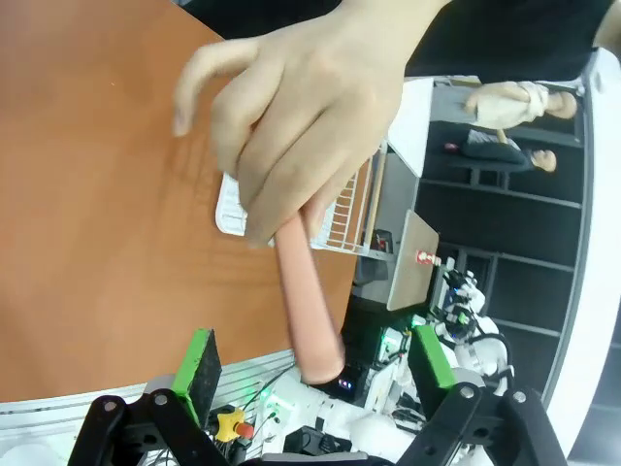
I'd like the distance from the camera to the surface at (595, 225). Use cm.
324.1
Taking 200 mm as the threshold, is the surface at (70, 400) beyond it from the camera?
yes
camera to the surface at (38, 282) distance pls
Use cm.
34.2
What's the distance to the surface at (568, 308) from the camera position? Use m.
3.555
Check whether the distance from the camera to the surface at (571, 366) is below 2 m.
no
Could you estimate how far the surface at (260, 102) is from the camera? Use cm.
18.2
